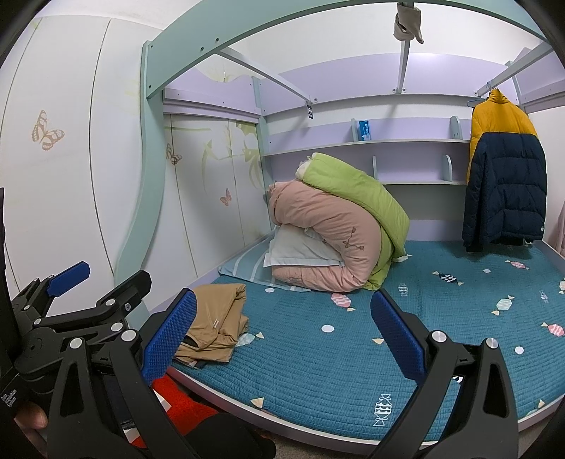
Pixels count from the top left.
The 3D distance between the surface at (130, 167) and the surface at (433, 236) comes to 64 in.
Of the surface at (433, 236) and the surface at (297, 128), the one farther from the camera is the surface at (297, 128).
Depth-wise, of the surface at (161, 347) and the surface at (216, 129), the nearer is the surface at (161, 347).
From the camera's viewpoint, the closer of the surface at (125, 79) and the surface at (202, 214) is the surface at (125, 79).
